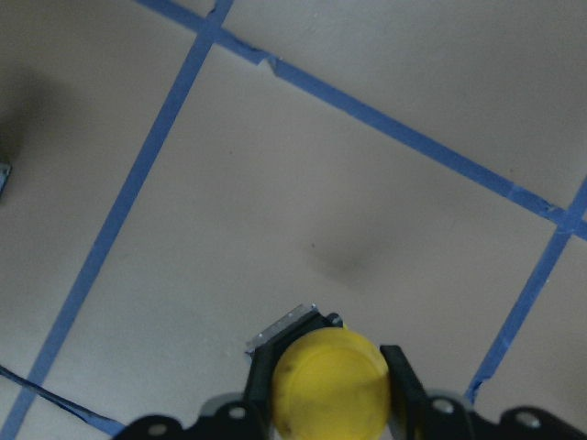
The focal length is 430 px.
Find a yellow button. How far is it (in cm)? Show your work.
Pixel: (331, 376)
Endpoints: (272, 384), (389, 384)
Size in pixels = 389 - 272 = 117 px
Real size ≈ 3.7 cm
Depth = focal length × real size / size in pixels = 430 × 3.7 / 117 = 13.6 cm
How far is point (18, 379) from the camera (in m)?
0.258
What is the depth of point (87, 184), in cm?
25.2
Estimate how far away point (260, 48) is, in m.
0.249
